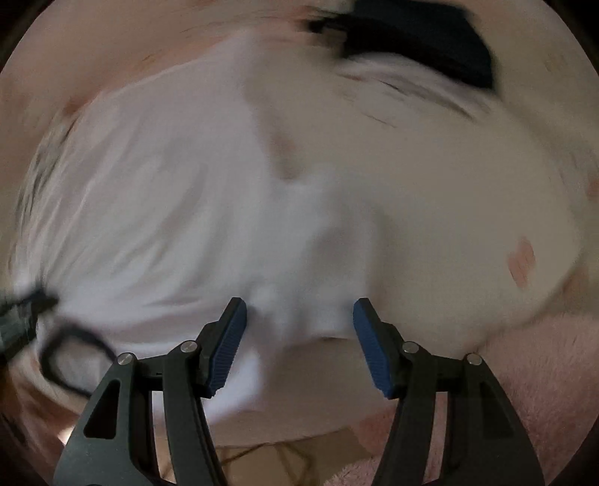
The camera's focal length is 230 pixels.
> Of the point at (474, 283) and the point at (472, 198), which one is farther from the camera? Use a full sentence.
As for the point at (472, 198) and the point at (474, 283), the farther away is the point at (472, 198).
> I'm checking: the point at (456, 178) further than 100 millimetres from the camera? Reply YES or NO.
YES
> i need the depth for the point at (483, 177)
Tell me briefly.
The depth at the point at (483, 177) is 209 millimetres.
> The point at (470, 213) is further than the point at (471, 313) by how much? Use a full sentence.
Compared with the point at (471, 313), the point at (470, 213) is farther from the lens by 30 millimetres.
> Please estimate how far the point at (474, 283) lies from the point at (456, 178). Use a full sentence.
The point at (474, 283) and the point at (456, 178) are 120 millimetres apart.
